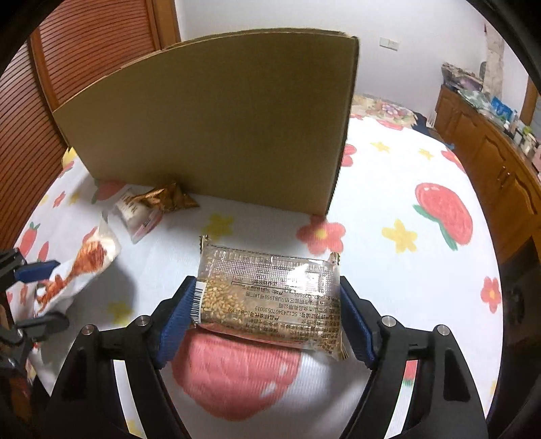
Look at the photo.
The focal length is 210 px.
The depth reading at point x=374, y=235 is 14.1 centimeters.
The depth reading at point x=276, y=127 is 9.9 centimeters.
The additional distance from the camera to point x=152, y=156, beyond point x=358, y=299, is 5.9 centimeters.
